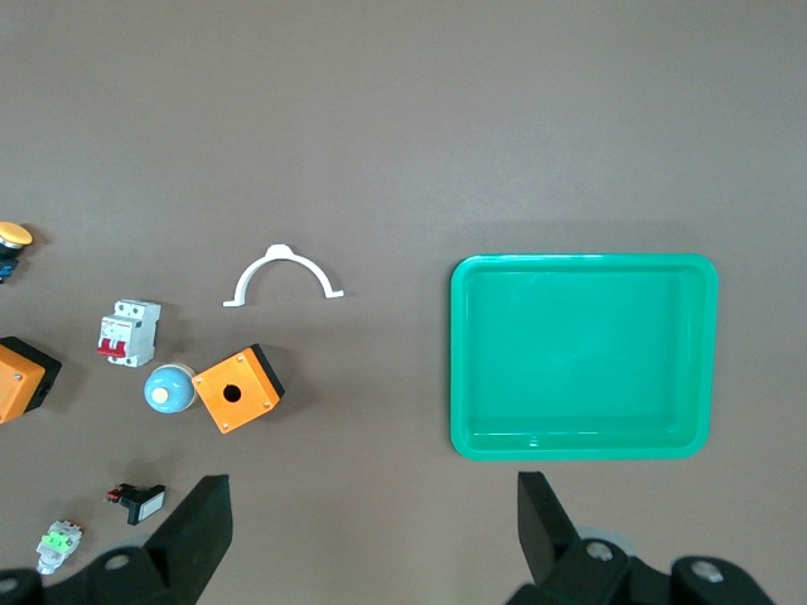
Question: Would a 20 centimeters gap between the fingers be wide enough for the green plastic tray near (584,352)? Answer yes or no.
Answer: No

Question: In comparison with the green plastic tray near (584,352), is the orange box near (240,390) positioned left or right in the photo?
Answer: Left

